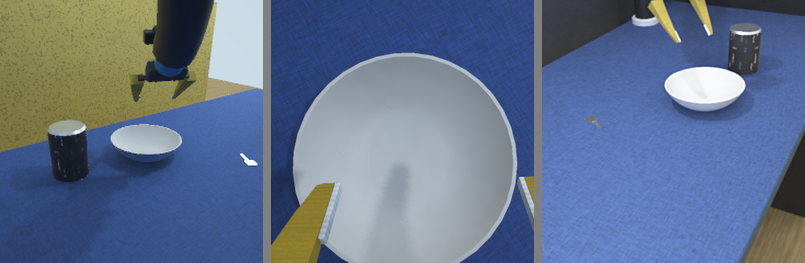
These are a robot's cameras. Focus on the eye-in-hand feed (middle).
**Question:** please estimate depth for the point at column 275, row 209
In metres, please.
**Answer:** Somewhere near 0.257 m.

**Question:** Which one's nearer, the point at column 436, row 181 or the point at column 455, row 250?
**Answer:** It looks like the point at column 455, row 250 is nearer.

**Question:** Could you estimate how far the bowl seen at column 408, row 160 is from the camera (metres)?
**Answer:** Depth: 0.252 m.

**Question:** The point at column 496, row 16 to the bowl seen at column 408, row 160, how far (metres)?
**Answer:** Roughly 0.168 m.

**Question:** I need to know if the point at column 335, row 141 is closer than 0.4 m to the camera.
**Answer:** Yes.

